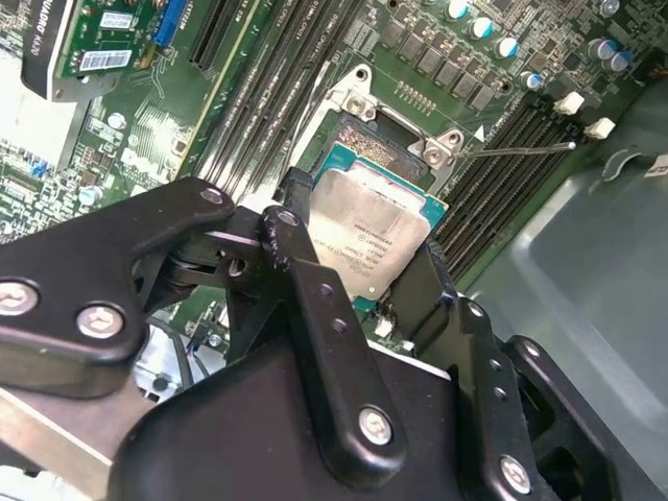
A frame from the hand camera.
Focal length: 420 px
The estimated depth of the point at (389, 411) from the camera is 6.7 centimetres.
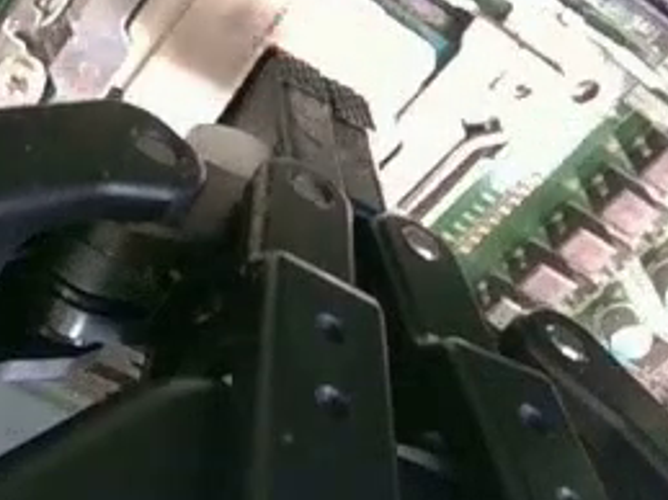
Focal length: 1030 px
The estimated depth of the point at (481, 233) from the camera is 19.9 centimetres.
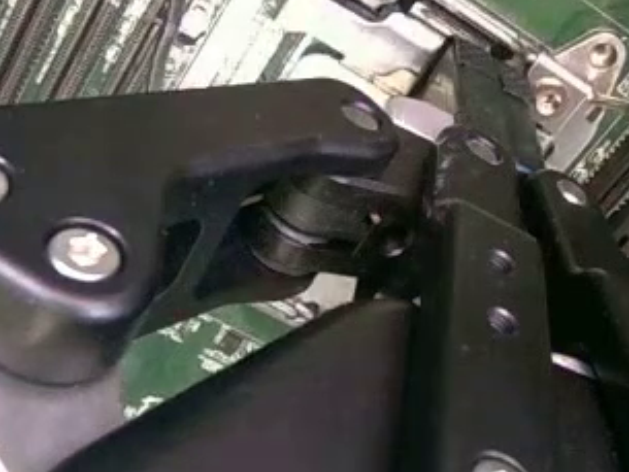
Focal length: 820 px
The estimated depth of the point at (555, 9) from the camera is 15.0 centimetres.
